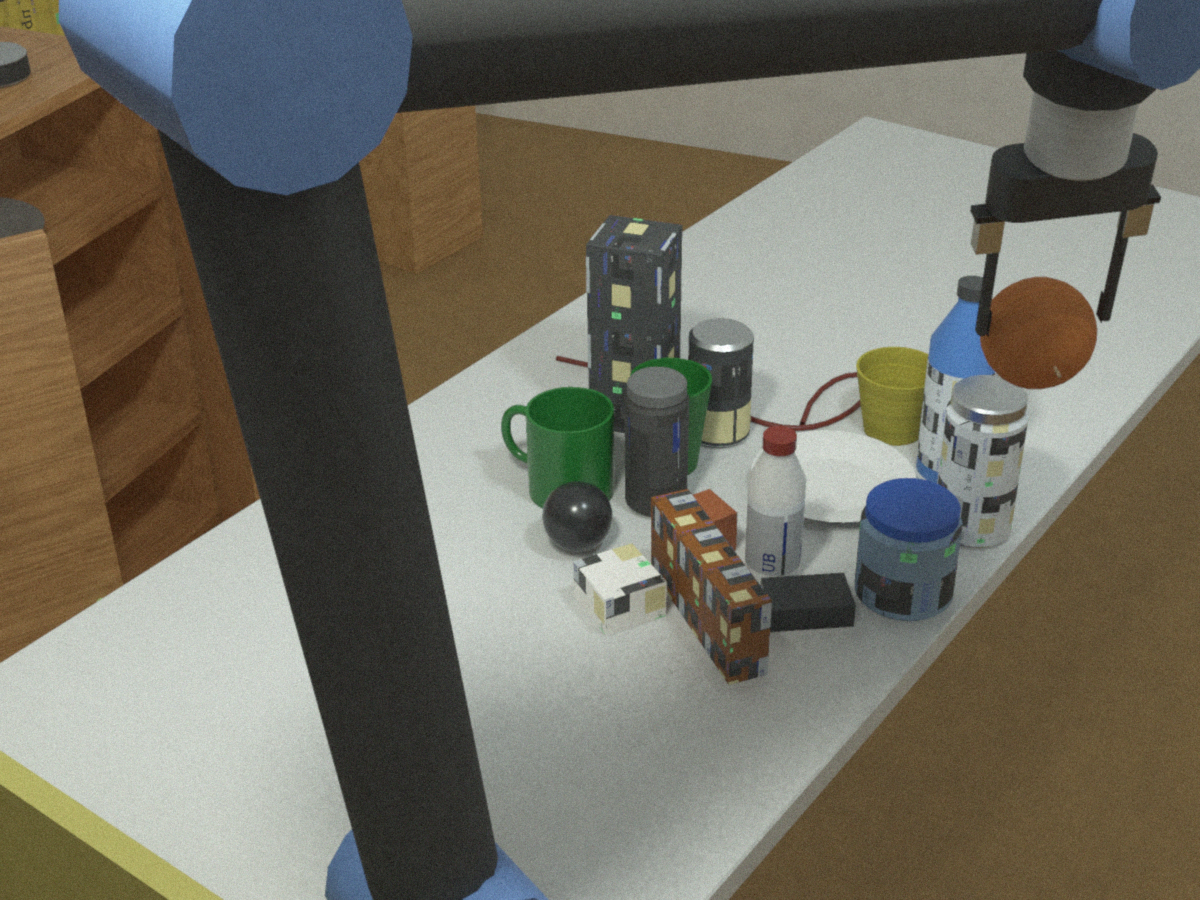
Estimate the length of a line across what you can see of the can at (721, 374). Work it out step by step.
Actual size ≈ 13.3 cm
Edges: (721, 318), (721, 447)
Size in the image = 447 - 318 = 129 px
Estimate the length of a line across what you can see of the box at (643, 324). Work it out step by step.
Actual size ≈ 9.8 cm
Edges: (587, 324), (680, 324)
Size in the image = 680 - 587 = 93 px
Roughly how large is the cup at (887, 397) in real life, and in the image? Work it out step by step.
Actual size ≈ 10.5 cm
Edges: (883, 441), (893, 346)
Size in the image = √((893 - 883)² + (441 - 346)²) = 96 px
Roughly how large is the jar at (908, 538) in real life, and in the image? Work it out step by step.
Actual size ≈ 12.6 cm
Edges: (898, 619), (917, 478)
Size in the image = √((917 - 898)² + (619 - 478)²) = 142 px
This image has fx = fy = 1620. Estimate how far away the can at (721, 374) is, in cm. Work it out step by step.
Depth = focal length · actual size / size in the image = 1620 · 13.3 / 129 = 167.0 cm
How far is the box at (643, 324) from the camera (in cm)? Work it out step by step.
Depth = focal length · actual size / size in the image = 1620 · 9.8 / 93 = 170.7 cm
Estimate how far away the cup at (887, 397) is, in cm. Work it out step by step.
Depth = focal length · actual size / size in the image = 1620 · 10.5 / 96 = 177.2 cm
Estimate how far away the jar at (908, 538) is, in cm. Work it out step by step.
Depth = focal length · actual size / size in the image = 1620 · 12.6 / 142 = 143.7 cm
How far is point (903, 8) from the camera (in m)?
0.848
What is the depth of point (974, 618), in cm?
260.4
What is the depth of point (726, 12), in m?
0.787
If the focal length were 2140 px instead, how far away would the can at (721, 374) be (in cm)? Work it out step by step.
Depth = focal length · actual size / size in the image = 2140 · 13.3 / 129 = 220.6 cm
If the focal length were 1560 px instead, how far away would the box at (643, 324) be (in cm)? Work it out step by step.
Depth = focal length · actual size / size in the image = 1560 · 9.8 / 93 = 164.4 cm
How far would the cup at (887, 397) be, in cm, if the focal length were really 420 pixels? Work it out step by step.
Depth = focal length · actual size / size in the image = 420 · 10.5 / 96 = 45.9 cm
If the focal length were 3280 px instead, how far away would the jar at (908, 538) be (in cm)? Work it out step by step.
Depth = focal length · actual size / size in the image = 3280 · 12.6 / 142 = 291.0 cm
